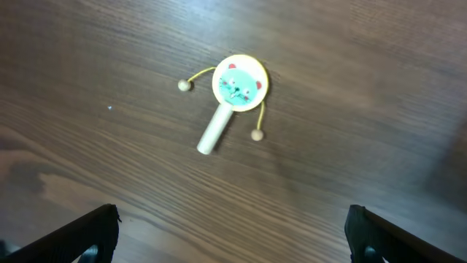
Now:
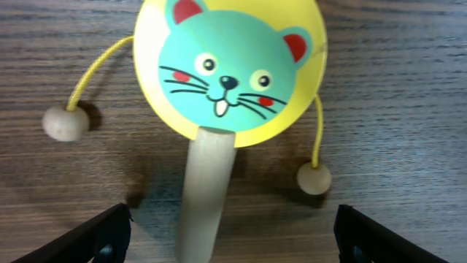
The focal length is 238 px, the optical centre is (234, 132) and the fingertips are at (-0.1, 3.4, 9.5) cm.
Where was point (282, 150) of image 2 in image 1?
[249, 121]
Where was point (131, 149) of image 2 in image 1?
[198, 102]
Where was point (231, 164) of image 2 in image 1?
[230, 115]
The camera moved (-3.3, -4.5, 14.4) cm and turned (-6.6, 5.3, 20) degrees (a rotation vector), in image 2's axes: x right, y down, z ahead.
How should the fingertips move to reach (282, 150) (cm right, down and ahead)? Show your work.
Match in image 1: (249, 121)
Lens distortion: small
With the camera's turn undone = (249, 121) rotated by (6.6, -5.3, -20) degrees = (218, 93)
Disparity in x = 218 - 282 = -64 px
Pixels from centre = 218 - 234 = -16 px
Depth = (focal length · move right - pixels from centre · move ahead) / disparity = (238 · (-3.3) - (-16) · 14.4) / (-64) = (-785.4 - (-230.4)) / (-64) = -555 / (-64) = 8.7 cm
Right of the camera = (x - centre x) · depth / focal length = (282 - 234) · 8.7 / 238 = 1.8 cm
Down from the camera = (y - centre y) · depth / focal length = (150 - 132) · 8.7 / 238 = 0.7 cm
From the fingertips = (right, down, depth) - fingertips = (1.8, 0.7, 8.7) - (-0.1, 3.4, 9.5) = (1.9, -2.7, -0.8) cm
Is that point where the fingertips would close? no
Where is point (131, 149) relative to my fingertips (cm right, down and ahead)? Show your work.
Match in image 1: (198, 102)
Lens distortion: small
With the camera's turn undone = (198, 102) rotated by (6.6, -5.3, -20) degrees = (161, 92)
Disparity in y = 92 - 149 = -57 px
Pixels from centre = 92 - 132 = -40 px
Depth = (focal length · move down - pixels from centre · move ahead) / disparity = (238 · (-4.5) - (-40) · 14.4) / (-57) = (-1071 - (-576)) / (-57) = -495 / (-57) = 8.7 cm
Right of the camera = (x - centre x) · depth / focal length = (131 - 234) · 8.7 / 238 = -3.8 cm
Down from the camera = (y - centre y) · depth / focal length = (149 - 132) · 8.7 / 238 = 0.6 cm
From the fingertips = (right, down, depth) - fingertips = (-3.8, 0.6, 8.7) - (-0.1, 3.4, 9.5) = (-3.7, -2.8, -0.8) cm
Is that point where the fingertips would close? no
